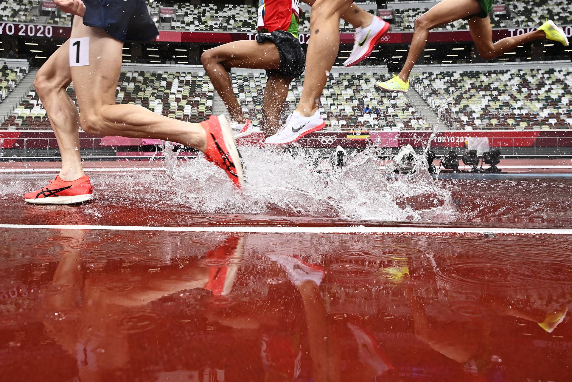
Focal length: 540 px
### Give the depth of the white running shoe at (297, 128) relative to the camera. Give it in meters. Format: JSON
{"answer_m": 2.399}

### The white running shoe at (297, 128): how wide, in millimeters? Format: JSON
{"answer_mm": 114}

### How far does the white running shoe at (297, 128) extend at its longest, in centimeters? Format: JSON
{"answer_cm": 27.0}

